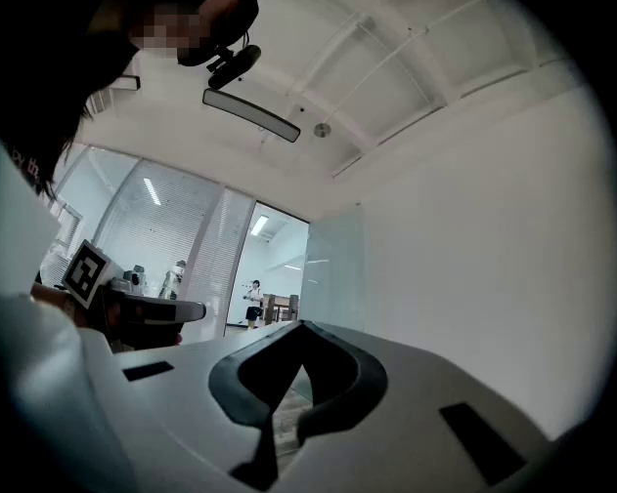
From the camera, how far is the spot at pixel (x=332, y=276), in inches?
Close to 66.2 in.
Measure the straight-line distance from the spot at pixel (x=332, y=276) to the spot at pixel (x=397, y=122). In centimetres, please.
They're about 260.6 cm apart.
